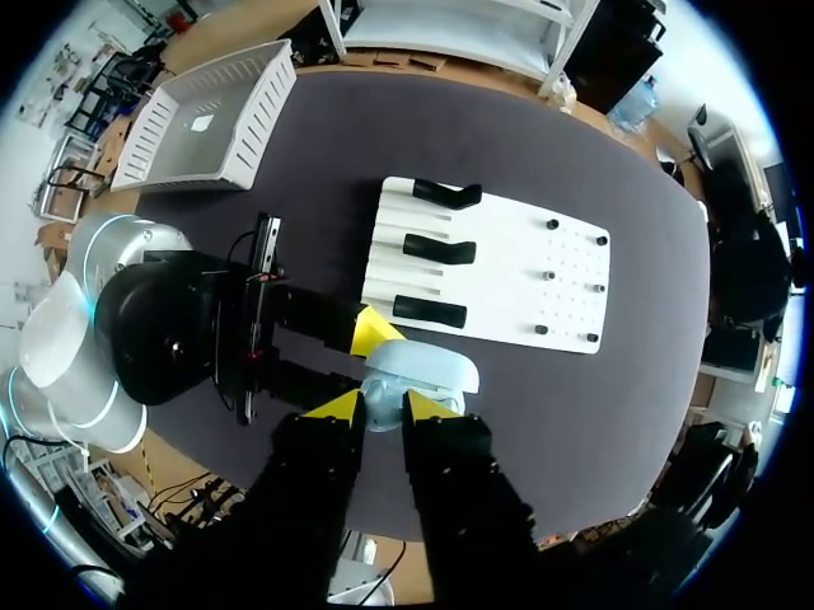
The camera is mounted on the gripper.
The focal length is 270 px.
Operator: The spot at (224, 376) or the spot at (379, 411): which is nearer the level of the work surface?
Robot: spot at (224, 376)
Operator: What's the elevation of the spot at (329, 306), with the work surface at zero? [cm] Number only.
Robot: 16.3
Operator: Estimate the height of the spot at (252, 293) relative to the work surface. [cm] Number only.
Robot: 16.7
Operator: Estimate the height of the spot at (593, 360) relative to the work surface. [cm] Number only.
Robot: 0.0
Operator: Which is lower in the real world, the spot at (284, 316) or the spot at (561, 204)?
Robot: spot at (561, 204)
